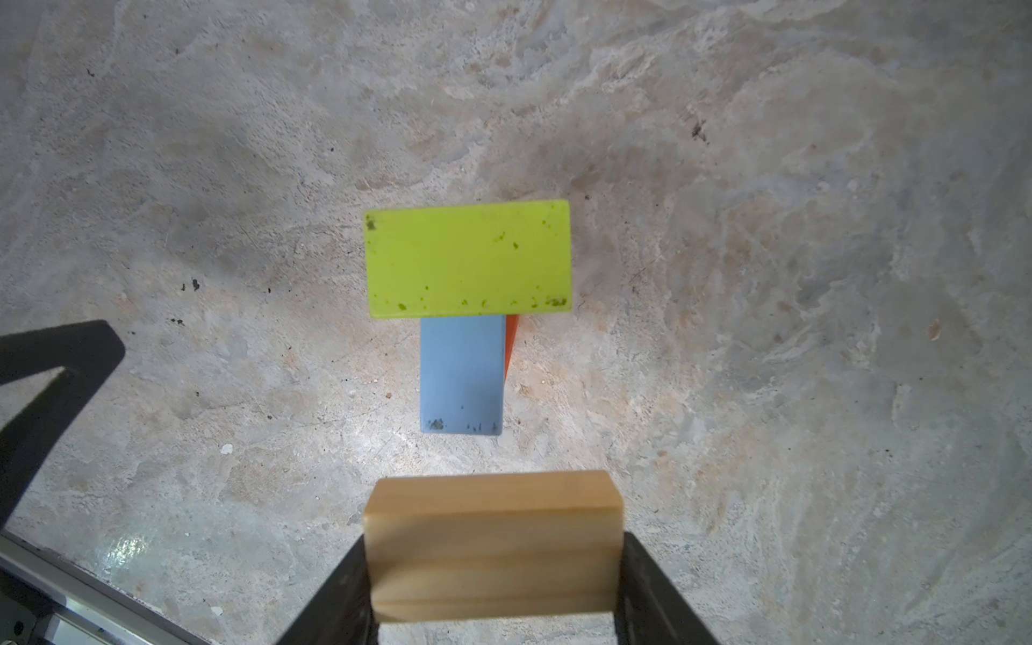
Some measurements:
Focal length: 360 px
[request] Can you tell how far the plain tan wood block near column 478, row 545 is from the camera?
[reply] 8.2 cm.
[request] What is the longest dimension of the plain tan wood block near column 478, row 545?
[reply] It's 5.8 cm long.
